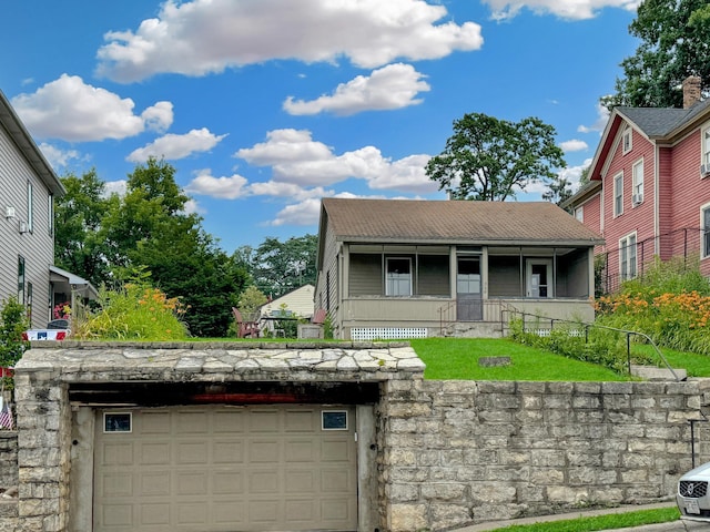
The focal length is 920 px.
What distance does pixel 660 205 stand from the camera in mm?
28312

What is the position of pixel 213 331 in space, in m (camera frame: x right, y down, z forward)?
(-5.32, 2.48, 34.47)

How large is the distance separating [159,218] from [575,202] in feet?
64.1

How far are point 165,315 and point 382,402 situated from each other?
827 cm

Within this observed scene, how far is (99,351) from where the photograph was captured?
12930mm

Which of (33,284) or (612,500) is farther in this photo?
(33,284)

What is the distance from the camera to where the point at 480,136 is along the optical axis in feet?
155

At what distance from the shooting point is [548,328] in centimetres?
2402

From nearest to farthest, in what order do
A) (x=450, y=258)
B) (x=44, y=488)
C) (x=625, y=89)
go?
(x=44, y=488)
(x=450, y=258)
(x=625, y=89)

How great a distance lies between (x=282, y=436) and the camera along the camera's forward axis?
1358 cm

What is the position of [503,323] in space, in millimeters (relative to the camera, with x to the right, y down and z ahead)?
(3993, 1540, 24703)

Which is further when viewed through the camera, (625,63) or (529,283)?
(625,63)

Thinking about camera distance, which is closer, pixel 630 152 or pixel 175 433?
pixel 175 433

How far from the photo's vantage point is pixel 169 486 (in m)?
13.3

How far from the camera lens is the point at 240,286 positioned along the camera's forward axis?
36.1 meters

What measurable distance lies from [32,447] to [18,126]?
1339 cm

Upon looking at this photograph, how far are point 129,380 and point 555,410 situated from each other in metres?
5.94

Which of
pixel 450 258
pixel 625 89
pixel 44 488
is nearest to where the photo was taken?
pixel 44 488

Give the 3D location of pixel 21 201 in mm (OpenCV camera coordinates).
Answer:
(-9261, -1803, 25453)

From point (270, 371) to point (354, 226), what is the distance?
1456 centimetres

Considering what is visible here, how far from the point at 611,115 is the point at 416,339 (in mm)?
14395

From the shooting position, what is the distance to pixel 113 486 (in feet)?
43.3

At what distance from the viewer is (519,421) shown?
1288 centimetres
